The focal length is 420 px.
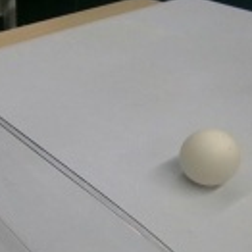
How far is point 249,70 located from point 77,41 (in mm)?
199

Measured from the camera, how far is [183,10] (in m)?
0.670

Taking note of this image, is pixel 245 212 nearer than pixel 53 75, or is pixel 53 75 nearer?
pixel 245 212

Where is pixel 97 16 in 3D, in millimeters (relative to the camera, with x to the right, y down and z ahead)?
(-47, -169, 659)

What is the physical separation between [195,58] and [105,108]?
166 mm

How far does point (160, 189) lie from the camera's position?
1.021 feet

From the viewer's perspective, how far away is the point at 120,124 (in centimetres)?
37.8

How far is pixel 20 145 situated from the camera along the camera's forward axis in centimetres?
20.8

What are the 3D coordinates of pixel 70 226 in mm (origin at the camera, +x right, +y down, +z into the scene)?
(-27, 49, 203)

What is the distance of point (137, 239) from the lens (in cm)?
16.7

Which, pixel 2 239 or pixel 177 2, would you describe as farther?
pixel 177 2

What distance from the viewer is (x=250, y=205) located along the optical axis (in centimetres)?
31.1

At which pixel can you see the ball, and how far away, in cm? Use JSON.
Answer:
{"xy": [212, 154], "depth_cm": 29.9}

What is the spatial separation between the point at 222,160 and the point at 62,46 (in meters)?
0.284

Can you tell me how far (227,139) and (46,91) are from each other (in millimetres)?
187

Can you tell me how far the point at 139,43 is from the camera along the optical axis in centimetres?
54.8

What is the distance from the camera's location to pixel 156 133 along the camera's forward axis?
1.224 feet

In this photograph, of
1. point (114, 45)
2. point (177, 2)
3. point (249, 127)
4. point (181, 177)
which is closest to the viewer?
point (181, 177)
